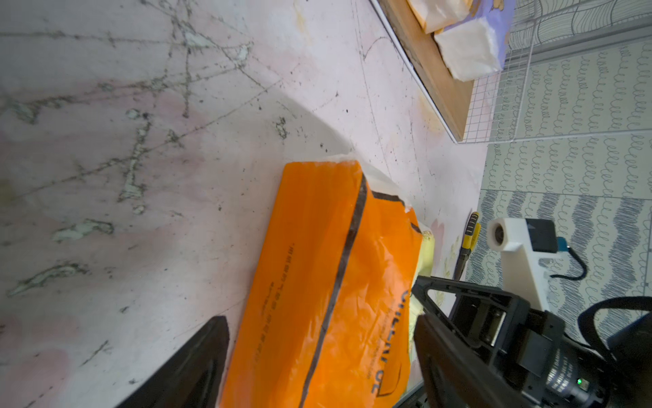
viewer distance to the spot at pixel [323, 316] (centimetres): 10.8
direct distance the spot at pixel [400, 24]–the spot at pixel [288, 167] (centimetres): 18.1
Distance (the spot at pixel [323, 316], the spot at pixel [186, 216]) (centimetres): 8.6
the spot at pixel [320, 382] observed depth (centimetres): 11.1
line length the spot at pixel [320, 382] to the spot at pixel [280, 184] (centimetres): 10.9
